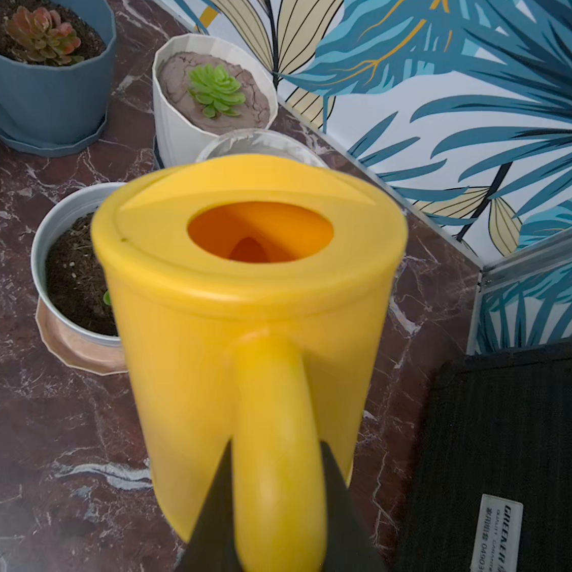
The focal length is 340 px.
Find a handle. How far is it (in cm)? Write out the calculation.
Pixel: (278, 479)
Edge pixels: (232, 454), (319, 451)
Apparent size = sqrt((319 - 232)**2 + (454 - 451)**2) = 87 px
True size ~ 1.5 cm
Depth = focal length * true size / apparent size = 340 * 1.5 / 87 = 5.9 cm
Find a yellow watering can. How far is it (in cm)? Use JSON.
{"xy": [258, 266], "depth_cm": 7.9}
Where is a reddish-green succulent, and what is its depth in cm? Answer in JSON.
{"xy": [48, 40], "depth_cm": 33.2}
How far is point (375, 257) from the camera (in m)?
0.09
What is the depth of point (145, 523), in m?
0.32
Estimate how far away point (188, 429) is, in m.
0.10
